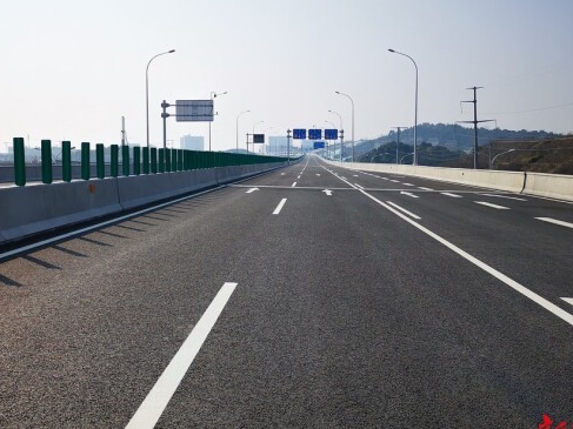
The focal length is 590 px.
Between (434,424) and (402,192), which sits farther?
(402,192)

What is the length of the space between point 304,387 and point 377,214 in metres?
11.1

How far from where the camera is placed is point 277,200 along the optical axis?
18.9 meters

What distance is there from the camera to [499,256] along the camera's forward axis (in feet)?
28.7

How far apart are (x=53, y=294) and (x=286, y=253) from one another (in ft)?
11.8

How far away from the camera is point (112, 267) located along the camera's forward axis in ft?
25.0

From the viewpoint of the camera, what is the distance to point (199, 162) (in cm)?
3083

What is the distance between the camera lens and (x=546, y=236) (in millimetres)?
10986

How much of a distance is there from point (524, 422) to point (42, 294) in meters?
4.78

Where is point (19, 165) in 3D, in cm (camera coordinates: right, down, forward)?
(-513, -95, 1119)

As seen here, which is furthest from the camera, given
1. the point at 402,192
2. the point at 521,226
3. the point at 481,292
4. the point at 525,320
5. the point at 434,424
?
the point at 402,192

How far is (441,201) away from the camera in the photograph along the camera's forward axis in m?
19.2

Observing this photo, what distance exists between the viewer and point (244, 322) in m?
5.13

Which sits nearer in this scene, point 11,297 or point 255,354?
point 255,354

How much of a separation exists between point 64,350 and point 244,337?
4.46 ft

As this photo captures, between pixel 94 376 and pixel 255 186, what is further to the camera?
pixel 255 186

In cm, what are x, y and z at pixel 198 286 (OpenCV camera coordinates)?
(-98, 80, 655)

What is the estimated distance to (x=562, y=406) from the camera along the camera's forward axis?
351 cm

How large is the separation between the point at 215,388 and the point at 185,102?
5541cm

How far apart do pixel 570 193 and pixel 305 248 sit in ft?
46.9

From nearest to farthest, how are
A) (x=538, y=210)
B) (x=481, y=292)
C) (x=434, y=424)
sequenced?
(x=434, y=424)
(x=481, y=292)
(x=538, y=210)

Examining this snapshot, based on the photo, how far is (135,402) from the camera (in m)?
3.45

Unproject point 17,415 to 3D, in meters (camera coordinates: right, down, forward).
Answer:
(-1.50, 1.12, 3.27)
